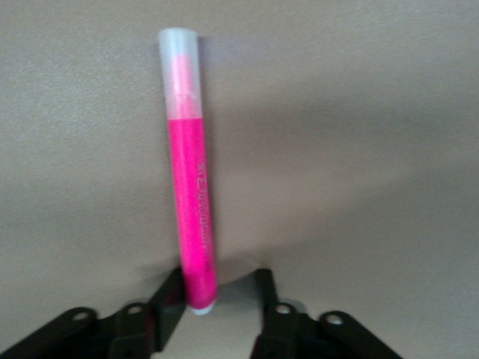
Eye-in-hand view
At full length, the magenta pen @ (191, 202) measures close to 13 cm.
